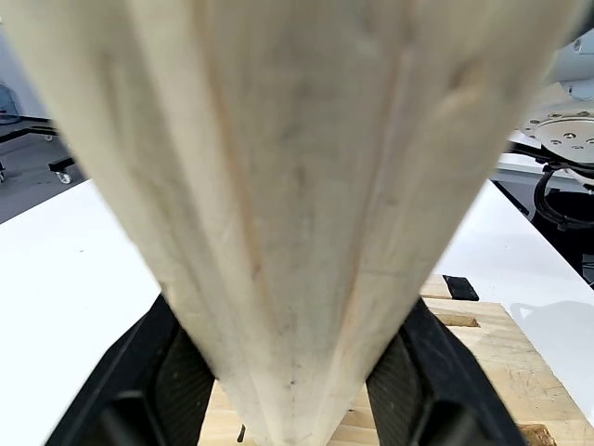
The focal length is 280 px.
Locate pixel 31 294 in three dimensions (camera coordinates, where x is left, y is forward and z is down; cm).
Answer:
(23.6, 24.9, 4.5)

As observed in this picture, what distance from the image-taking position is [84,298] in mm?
251

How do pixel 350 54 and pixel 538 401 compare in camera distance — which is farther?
pixel 538 401

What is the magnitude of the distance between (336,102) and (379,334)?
48mm

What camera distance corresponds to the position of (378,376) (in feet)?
0.23

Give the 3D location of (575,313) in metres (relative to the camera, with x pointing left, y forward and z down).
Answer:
(-0.290, 0.290, 0.072)

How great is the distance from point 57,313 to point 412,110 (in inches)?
11.99

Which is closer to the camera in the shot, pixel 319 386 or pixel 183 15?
pixel 183 15

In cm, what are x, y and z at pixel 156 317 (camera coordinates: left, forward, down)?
(3.1, 6.3, 1.6)

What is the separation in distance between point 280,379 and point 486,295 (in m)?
0.31

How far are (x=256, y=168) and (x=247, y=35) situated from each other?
0.61 inches

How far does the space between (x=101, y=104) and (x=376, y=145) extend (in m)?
0.04

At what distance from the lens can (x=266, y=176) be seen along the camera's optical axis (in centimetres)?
4.2

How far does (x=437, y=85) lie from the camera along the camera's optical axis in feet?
0.12

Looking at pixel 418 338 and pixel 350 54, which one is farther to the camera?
pixel 418 338

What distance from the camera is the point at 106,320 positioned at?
9.31 inches

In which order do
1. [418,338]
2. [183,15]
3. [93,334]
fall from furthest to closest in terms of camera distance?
[93,334], [418,338], [183,15]

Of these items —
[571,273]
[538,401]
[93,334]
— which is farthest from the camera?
[571,273]

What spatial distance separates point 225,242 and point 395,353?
0.140 ft

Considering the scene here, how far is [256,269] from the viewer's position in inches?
2.03

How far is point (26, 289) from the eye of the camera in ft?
0.83

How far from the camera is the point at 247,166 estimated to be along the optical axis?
0.04 metres

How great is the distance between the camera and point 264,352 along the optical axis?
0.200 feet
